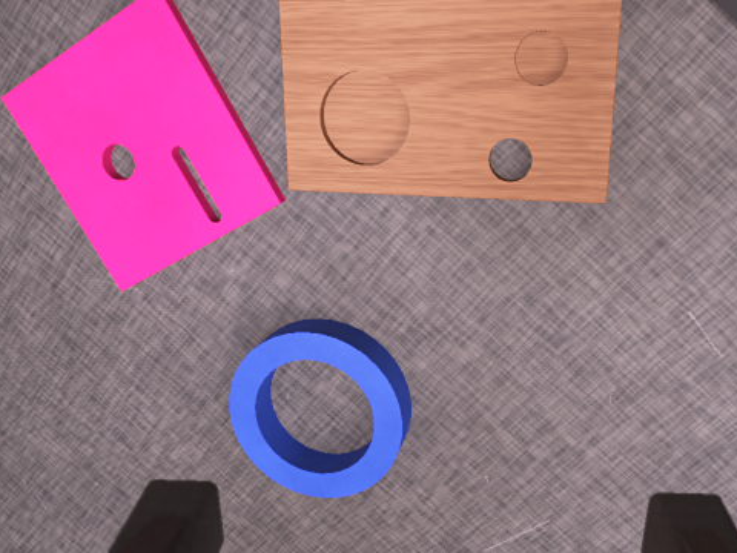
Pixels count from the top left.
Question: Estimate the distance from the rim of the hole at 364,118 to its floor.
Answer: About 0.3 in.

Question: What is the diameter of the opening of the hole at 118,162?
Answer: About 0.9 in.

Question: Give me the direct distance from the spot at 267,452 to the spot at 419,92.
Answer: About 9.4 in.

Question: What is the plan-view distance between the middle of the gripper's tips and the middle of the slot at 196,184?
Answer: About 7.9 in.

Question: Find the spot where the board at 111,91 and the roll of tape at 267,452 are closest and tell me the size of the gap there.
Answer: About 2.6 in.

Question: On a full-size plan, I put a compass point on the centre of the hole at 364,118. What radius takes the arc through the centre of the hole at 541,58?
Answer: About 3.9 in.

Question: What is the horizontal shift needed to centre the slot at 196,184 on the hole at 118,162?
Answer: About 2.0 in.

